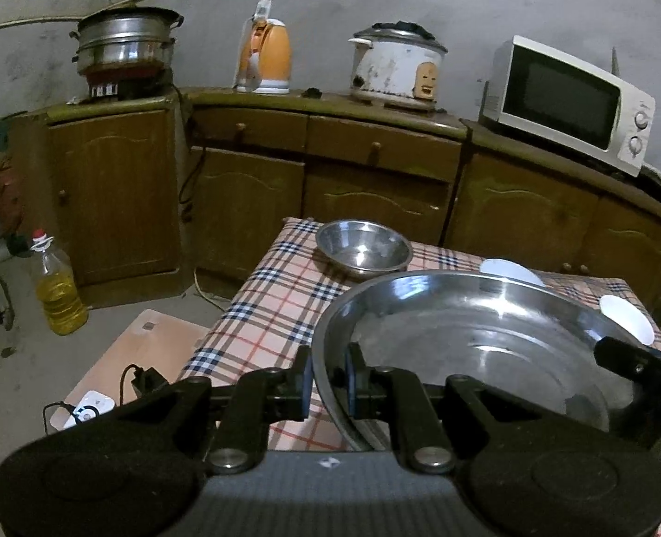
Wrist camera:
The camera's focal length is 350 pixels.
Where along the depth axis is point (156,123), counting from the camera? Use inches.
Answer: 33.3 inches from the camera.
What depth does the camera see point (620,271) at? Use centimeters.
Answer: 73.8 centimeters.
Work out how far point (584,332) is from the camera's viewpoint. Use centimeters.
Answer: Approximately 20.0 centimeters.
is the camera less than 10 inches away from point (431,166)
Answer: no
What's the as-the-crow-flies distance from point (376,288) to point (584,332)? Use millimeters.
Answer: My estimate is 161 millimeters.
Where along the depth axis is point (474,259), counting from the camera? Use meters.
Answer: 0.706 meters.
